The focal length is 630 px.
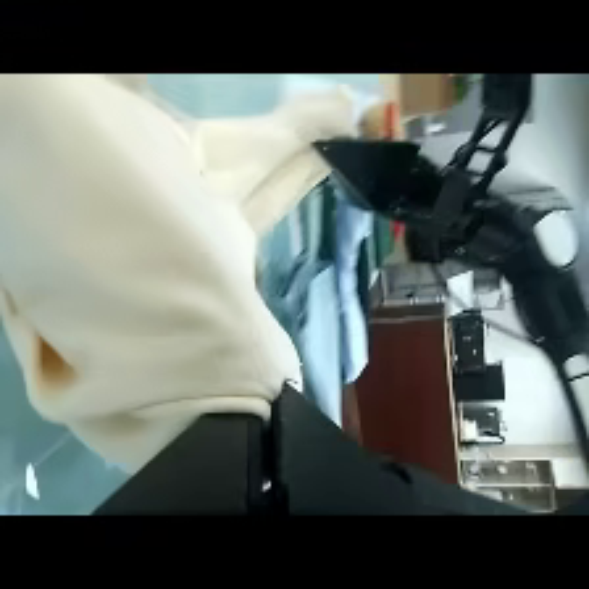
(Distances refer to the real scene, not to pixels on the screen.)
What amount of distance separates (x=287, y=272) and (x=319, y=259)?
11.1 centimetres

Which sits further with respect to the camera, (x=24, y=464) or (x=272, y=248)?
(x=272, y=248)

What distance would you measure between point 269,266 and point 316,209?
20.6 centimetres

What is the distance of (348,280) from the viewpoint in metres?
1.017

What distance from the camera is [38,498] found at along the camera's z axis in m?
0.366

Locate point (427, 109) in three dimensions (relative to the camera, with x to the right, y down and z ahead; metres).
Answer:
(0.673, -0.860, 2.774)

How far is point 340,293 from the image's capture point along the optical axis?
0.997 metres

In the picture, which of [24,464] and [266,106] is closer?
[24,464]

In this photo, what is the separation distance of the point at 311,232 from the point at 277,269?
0.490ft

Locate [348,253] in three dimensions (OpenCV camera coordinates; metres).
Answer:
(0.118, -0.081, 1.007)

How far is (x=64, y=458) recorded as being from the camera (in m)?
0.391

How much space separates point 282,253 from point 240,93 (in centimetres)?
22.3

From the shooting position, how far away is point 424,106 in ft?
9.105

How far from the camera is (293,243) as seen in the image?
0.898 m

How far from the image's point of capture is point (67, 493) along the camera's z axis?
39.0cm

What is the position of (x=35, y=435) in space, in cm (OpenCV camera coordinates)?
(-13.9, 7.6, 36.9)

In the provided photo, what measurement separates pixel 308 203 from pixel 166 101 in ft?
1.412

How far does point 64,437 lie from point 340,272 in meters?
0.662

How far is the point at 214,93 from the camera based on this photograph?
25.44 inches

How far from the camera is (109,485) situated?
1.417 ft
